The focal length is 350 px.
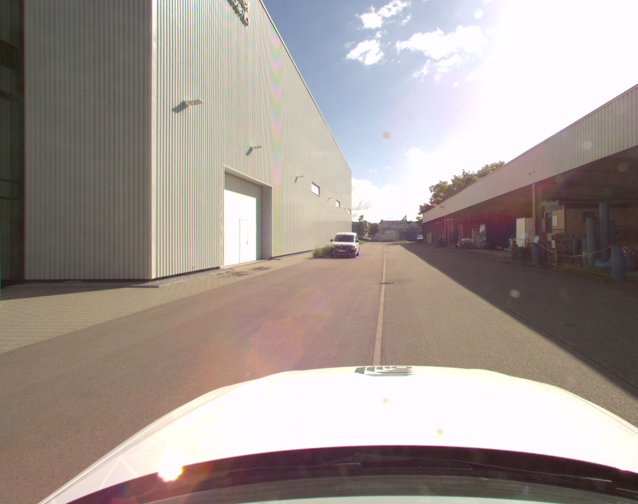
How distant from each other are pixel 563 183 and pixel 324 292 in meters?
21.7

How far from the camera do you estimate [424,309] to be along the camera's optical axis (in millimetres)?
7076

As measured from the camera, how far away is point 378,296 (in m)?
9.15

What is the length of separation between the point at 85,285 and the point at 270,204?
11.9m

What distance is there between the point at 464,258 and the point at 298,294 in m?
14.5

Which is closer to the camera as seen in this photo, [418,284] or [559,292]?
[559,292]

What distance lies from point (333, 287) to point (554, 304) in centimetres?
600

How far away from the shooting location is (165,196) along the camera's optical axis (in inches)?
472

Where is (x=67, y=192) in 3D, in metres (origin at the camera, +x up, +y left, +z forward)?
(1.79, 7.31, 11.84)

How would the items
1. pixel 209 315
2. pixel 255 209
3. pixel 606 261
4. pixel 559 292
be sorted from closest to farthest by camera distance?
pixel 209 315
pixel 559 292
pixel 606 261
pixel 255 209

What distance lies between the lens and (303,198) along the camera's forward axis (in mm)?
29826

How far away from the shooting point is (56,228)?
12.0 meters

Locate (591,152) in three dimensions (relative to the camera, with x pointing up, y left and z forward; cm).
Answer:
(346, -964, 1078)

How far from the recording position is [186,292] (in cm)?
985

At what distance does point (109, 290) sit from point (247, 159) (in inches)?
379

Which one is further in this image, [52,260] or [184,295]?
[52,260]

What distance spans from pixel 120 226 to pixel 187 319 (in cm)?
618

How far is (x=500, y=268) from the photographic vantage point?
1370 cm

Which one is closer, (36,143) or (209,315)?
(209,315)

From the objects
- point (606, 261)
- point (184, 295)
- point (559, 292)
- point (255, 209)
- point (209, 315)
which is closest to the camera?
point (209, 315)

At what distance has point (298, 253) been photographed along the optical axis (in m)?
28.8

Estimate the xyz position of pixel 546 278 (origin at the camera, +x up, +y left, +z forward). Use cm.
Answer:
(-85, -718, 1003)

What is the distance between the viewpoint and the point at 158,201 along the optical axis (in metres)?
11.7
